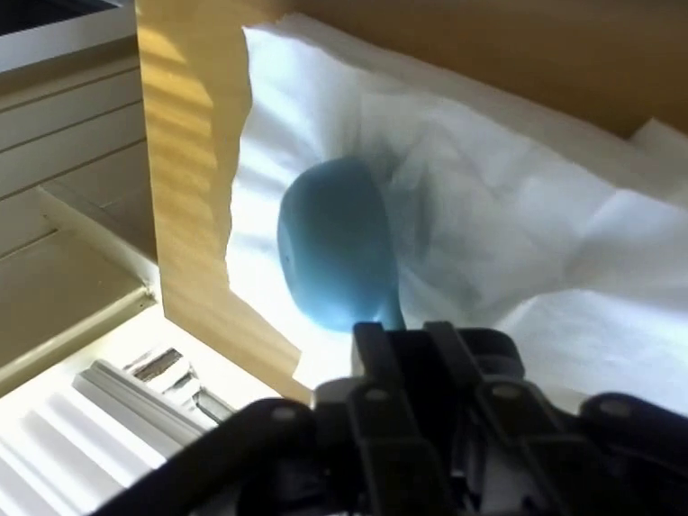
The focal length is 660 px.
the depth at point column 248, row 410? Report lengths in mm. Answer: 119 mm
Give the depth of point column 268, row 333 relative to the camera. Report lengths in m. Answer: 0.39 m
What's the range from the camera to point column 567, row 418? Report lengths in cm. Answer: 12 cm
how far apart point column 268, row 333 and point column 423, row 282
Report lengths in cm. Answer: 16 cm
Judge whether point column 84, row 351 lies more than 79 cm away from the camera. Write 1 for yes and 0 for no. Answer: 0
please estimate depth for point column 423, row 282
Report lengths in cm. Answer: 26 cm
